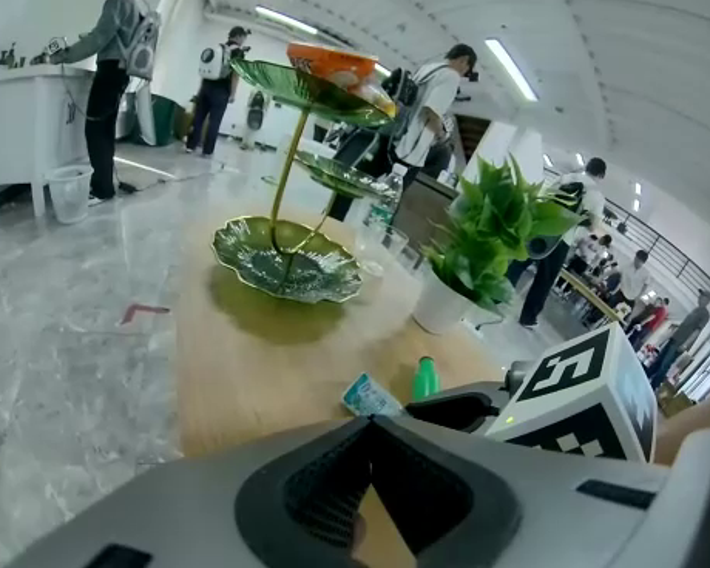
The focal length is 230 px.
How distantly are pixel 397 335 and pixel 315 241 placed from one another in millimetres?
245

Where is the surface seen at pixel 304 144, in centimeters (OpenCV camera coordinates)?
(-60.1, -165.2, 254.6)

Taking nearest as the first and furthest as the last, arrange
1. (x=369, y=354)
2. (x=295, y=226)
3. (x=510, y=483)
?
1. (x=510, y=483)
2. (x=369, y=354)
3. (x=295, y=226)

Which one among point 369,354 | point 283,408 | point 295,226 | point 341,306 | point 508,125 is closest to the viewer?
point 283,408

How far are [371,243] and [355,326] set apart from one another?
29.8 centimetres

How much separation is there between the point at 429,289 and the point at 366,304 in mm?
113

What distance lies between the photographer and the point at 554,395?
0.258ft

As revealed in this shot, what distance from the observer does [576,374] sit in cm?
7.9

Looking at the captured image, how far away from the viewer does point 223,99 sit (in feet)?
7.739

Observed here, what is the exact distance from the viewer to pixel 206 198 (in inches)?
62.47

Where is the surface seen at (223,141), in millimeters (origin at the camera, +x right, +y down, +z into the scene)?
(-2600, -2822, 3946)

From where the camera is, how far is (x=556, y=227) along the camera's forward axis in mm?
239

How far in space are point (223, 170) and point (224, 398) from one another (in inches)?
112.58

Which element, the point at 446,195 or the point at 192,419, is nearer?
the point at 192,419

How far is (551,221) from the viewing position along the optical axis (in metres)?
0.245

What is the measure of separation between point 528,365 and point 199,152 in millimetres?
3869

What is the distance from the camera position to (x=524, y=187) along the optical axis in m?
0.269

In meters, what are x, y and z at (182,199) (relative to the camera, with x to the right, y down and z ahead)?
(-1.226, -0.611, 1.437)

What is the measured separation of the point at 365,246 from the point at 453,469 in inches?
21.86

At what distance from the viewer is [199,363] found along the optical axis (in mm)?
201

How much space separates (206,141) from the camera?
2.545 meters

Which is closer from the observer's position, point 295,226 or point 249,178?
point 295,226

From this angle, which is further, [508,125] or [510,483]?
[508,125]
